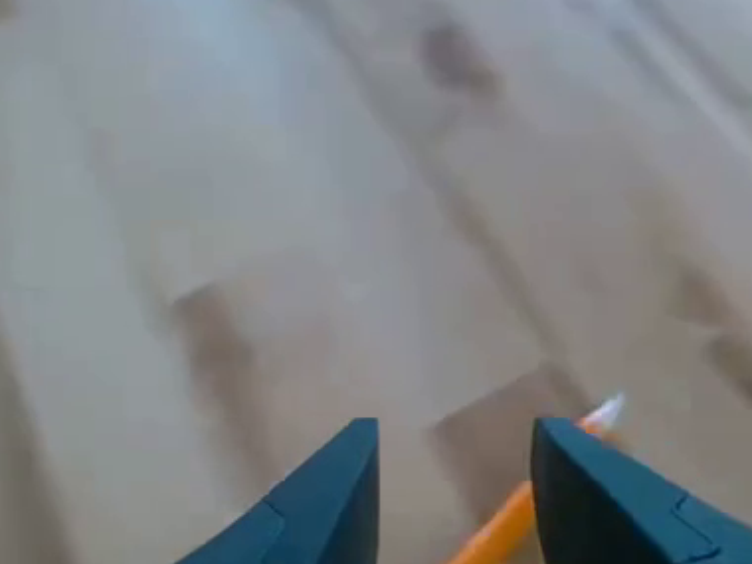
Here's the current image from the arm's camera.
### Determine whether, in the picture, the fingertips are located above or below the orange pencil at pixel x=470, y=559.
Above.

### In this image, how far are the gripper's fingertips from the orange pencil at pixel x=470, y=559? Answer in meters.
0.052 metres.

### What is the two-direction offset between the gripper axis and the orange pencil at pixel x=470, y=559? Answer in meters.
0.007 metres right / 0.045 metres down.

